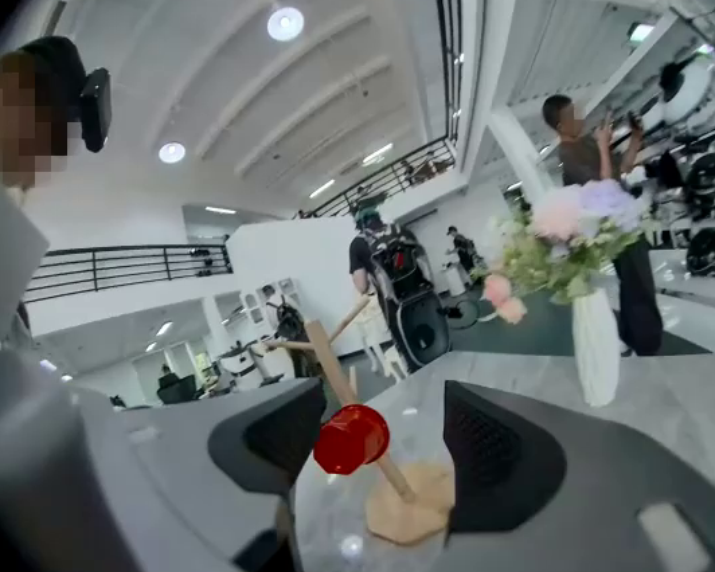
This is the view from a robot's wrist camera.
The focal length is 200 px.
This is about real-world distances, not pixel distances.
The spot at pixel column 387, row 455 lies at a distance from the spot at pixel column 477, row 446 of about 0.25 m.
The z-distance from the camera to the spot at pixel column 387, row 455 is 0.24 m.
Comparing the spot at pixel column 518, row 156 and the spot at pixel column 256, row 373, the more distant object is the spot at pixel column 256, row 373.
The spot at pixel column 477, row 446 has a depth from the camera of 0.06 m.
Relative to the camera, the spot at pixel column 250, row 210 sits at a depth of 6.26 m.
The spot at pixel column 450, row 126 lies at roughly 3.44 m from the camera.
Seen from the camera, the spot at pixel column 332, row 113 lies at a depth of 4.80 m.
